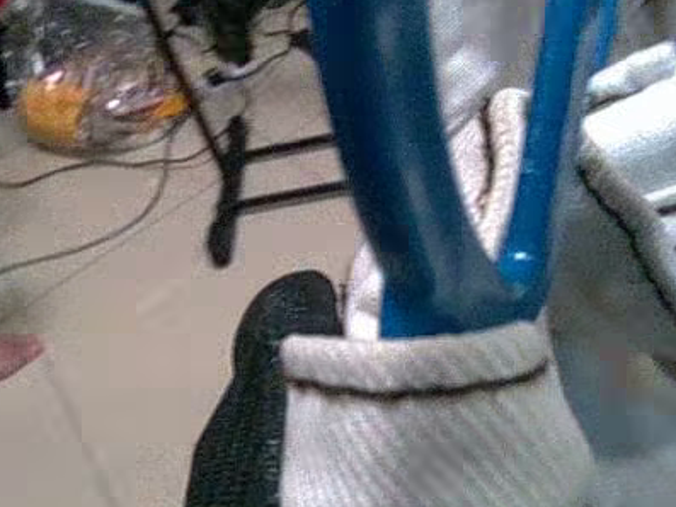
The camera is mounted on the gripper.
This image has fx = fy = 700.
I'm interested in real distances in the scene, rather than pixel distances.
Point 537,473 and point 259,436 are 1 inch apart.
Point 114,421 lies at roughly 38 inches from the camera.
The estimated depth of point 82,434 from the camera is 37 inches.
Along the camera's viewing axis, point 315,9 is 2 inches out.
As the crow flies, point 114,421 to point 443,240 is 39 inches.
